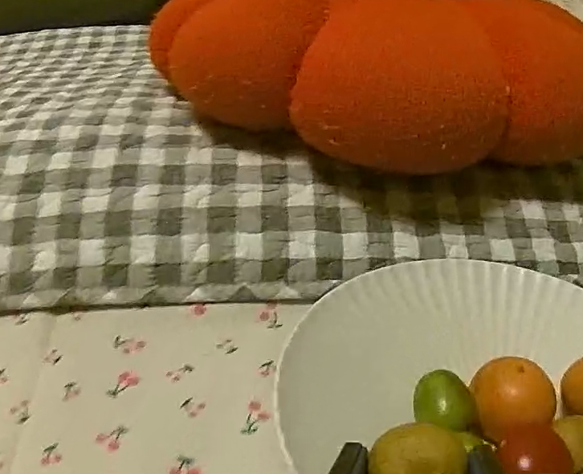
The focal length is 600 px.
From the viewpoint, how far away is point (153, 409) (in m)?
0.279

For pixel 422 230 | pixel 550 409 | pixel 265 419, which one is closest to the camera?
pixel 550 409

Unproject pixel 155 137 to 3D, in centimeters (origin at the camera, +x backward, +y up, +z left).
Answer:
(-39.1, 6.7, 9.2)

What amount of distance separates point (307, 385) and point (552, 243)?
0.693 feet

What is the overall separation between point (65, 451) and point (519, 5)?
1.344 feet

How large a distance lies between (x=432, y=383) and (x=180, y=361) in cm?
13.5

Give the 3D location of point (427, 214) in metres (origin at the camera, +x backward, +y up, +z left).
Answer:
(-0.367, 0.014, -0.084)

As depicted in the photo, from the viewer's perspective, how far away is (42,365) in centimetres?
30.3

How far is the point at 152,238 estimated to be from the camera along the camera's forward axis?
342mm

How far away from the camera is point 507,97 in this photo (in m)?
0.342

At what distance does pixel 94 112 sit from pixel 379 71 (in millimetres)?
217

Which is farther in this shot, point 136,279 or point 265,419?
point 136,279

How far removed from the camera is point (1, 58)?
641 millimetres

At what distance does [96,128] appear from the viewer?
39.8 cm

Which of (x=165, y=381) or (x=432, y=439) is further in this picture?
(x=165, y=381)

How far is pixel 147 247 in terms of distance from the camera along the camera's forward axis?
1.117ft

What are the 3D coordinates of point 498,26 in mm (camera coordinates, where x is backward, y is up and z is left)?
(-362, 142, -129)

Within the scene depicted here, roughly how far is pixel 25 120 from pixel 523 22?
361 millimetres

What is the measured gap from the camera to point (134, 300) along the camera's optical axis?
33.4 cm

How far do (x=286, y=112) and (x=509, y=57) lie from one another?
0.143m

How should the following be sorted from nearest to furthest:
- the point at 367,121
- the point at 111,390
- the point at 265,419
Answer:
the point at 265,419
the point at 111,390
the point at 367,121

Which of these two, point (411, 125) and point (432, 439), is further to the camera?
point (411, 125)

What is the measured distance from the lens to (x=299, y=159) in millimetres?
384
